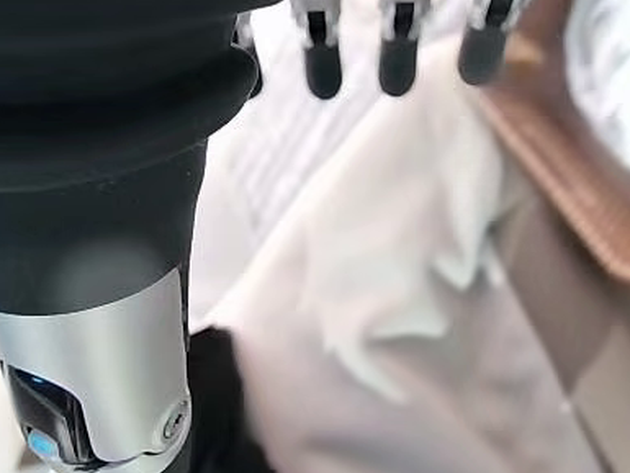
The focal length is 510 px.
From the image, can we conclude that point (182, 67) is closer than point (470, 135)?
Yes

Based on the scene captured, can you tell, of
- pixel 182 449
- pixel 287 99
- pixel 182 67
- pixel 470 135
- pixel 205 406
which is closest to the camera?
pixel 182 67

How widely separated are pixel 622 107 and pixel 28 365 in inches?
17.93

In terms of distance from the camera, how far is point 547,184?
1.388ft

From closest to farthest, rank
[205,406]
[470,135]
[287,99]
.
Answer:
[205,406], [470,135], [287,99]

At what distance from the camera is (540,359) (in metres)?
0.42

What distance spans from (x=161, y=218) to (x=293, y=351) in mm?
390

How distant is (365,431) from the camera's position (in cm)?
39.7

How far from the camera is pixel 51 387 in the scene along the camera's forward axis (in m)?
0.07

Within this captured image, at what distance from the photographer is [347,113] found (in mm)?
993

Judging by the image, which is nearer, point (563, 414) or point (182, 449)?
point (182, 449)

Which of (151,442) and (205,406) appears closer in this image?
(151,442)

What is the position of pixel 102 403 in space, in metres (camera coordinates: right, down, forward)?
(-0.028, 0.022, 0.071)

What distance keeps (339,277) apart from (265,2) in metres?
0.39

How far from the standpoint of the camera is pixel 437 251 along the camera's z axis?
44.6 cm

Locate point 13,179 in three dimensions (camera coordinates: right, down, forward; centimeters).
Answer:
(-2.9, -0.6, 5.1)

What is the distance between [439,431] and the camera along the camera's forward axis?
1.284 ft

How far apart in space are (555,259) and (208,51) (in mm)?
436

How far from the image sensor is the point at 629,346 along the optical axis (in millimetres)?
395

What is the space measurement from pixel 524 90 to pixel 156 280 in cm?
53.5

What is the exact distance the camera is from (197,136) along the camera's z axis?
63 millimetres

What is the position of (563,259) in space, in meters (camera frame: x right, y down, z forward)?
(0.213, 0.019, 0.434)
